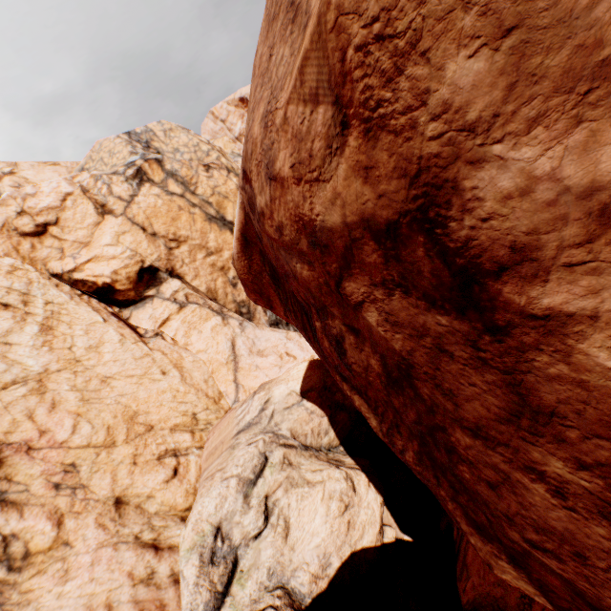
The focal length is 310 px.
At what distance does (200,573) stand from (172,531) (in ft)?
11.6

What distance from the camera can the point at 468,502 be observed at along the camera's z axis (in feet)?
10.6

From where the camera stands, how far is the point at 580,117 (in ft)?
3.71

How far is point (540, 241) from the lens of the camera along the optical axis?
4.42ft

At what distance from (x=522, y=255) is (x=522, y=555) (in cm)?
293

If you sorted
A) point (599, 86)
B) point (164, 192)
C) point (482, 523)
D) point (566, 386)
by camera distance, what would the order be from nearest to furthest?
point (599, 86), point (566, 386), point (482, 523), point (164, 192)

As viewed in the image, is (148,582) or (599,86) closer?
(599,86)

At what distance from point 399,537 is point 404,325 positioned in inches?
552

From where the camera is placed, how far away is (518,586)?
3262 mm

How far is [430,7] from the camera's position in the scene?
1.34m

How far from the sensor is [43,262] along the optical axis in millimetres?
18422

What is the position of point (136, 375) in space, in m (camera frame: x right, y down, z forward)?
(-8.43, 3.51, 15.29)

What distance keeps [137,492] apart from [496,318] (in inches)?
559

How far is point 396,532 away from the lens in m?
12.5

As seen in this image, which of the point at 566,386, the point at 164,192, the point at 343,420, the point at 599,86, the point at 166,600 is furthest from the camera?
the point at 164,192

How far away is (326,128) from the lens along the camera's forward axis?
2018 mm

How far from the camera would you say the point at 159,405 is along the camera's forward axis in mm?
14789

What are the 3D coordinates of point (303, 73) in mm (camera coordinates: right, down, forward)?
(-16, -1557, 2055)

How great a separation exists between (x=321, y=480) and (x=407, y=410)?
28.2ft

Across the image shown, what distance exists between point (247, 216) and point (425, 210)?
317 centimetres

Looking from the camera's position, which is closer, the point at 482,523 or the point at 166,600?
the point at 482,523

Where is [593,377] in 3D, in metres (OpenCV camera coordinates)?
(1.33, 0.33, 1.42)

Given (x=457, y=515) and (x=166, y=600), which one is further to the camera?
(x=166, y=600)
